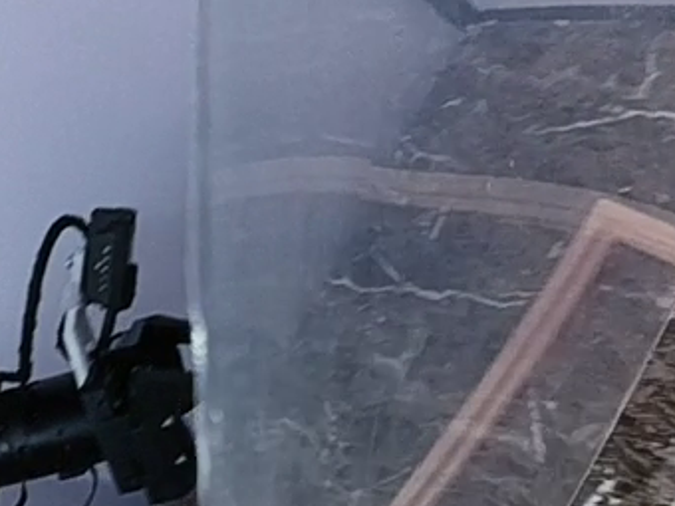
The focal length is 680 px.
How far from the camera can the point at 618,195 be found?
1.405 feet

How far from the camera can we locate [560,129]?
436 mm

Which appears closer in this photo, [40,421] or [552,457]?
[40,421]

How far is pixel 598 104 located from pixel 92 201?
48.7 centimetres

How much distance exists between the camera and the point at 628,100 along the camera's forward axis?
1.417 feet

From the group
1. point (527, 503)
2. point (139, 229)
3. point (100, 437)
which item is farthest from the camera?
point (139, 229)

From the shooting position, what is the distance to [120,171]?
673 mm

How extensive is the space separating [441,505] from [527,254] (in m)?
0.166

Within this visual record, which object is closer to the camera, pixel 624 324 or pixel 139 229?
pixel 624 324

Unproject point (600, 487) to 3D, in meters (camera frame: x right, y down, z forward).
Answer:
(0.172, 0.145, 0.398)

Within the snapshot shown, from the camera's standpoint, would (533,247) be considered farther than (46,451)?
Yes

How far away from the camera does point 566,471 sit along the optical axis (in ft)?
1.349

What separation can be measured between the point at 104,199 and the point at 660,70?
0.528m

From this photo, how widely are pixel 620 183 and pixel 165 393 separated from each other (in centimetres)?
31.6

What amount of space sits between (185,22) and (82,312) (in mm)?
425

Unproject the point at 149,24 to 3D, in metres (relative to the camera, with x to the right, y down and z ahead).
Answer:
(-0.186, -0.238, 0.655)

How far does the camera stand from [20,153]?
24.38 inches

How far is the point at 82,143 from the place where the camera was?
64.8cm

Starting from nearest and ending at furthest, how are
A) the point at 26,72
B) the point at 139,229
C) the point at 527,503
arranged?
the point at 527,503 < the point at 26,72 < the point at 139,229

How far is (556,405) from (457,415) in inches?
2.61

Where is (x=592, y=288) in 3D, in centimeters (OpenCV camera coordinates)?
(16.6, 2.0, 42.1)

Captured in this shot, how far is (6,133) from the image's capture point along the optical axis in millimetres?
608

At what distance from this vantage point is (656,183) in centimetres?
42.7
